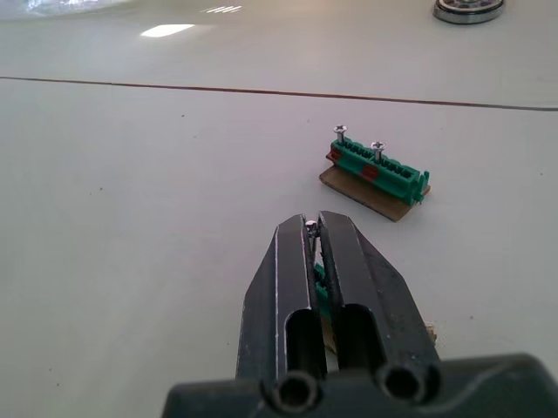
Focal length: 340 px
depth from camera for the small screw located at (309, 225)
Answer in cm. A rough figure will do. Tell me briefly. Looking through the camera, the small screw located at (309, 225) is about 9 centimetres away.
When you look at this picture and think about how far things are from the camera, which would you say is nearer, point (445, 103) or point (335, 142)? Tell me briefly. Looking at point (445, 103) and point (335, 142), the camera sits closer to point (335, 142).
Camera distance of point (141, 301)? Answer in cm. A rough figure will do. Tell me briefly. From the viewpoint of this photo, point (141, 301) is 13 centimetres away.
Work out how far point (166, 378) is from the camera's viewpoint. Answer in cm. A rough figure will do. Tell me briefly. The z-distance from the camera to point (166, 378) is 11 centimetres.
